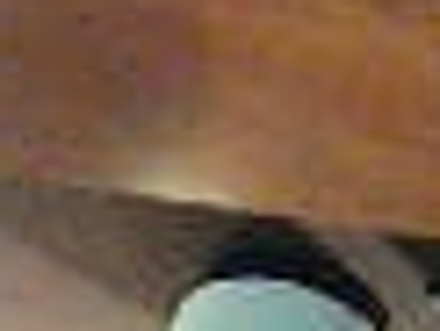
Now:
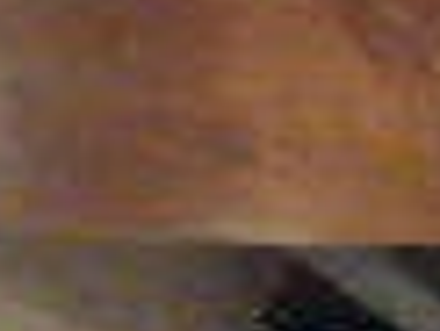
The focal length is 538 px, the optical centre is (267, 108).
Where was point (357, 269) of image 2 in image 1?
[320, 210]
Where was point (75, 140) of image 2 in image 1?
[105, 72]
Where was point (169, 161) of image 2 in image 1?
[243, 117]
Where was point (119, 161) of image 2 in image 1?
[166, 108]
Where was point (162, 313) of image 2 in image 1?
[110, 234]
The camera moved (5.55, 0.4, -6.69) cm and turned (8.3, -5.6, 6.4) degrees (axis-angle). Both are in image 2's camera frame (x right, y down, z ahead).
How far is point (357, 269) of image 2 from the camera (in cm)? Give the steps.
Match in image 1: (320, 210)
Lens distortion: too large to triangulate
Estimated depth ≈ 111.1 cm
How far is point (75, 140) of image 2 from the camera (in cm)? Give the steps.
Match in image 1: (105, 72)
Lens distortion: too large to triangulate
Estimated depth ≈ 25.4 cm
